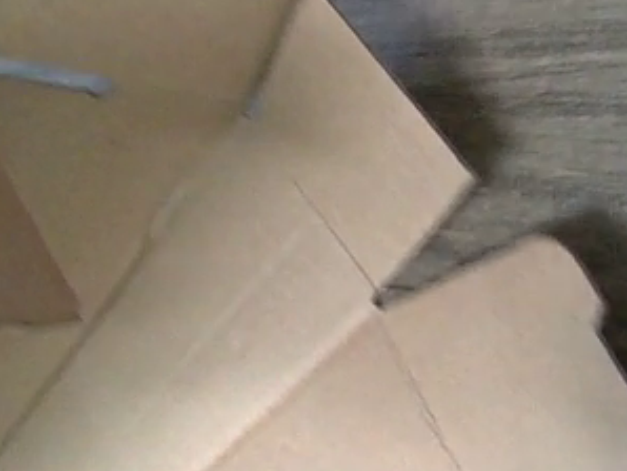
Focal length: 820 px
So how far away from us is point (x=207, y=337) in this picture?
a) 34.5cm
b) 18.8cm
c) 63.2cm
b)
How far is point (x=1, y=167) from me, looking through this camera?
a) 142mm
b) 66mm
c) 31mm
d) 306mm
a)
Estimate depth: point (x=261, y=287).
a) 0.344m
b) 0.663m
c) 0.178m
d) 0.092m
c)
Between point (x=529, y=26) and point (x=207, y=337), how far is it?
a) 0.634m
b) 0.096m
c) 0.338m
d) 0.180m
b)
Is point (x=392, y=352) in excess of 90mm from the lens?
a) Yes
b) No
a)
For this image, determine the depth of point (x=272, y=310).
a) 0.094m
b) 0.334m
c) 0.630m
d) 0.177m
d)
